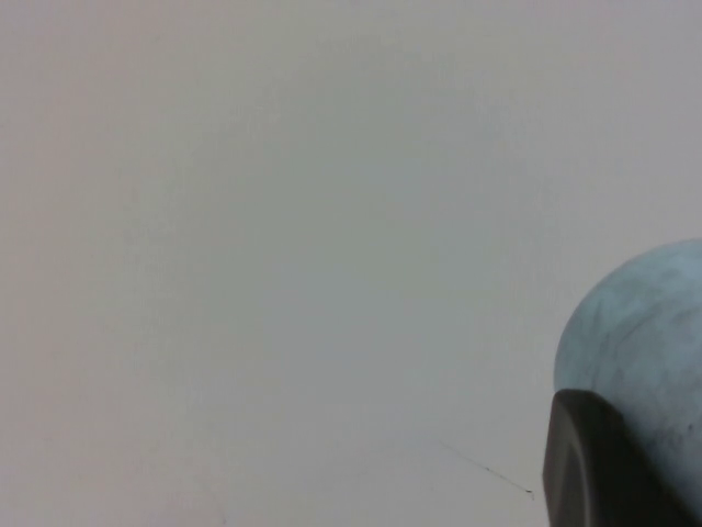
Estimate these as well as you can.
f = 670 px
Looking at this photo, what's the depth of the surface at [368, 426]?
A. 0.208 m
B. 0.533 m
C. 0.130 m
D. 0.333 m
B. 0.533 m
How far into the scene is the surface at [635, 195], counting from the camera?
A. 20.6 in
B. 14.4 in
A. 20.6 in
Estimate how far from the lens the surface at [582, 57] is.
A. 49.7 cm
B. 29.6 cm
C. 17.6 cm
A. 49.7 cm
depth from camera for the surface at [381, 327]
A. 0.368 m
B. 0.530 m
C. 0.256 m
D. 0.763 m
B. 0.530 m
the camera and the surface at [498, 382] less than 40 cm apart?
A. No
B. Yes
A. No
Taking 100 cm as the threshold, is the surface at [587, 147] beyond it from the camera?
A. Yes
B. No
B. No
